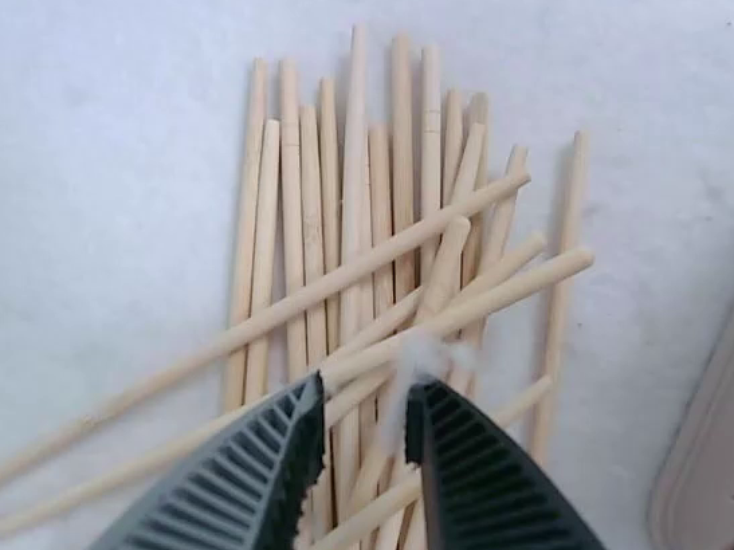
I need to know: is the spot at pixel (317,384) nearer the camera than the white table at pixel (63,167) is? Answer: Yes.
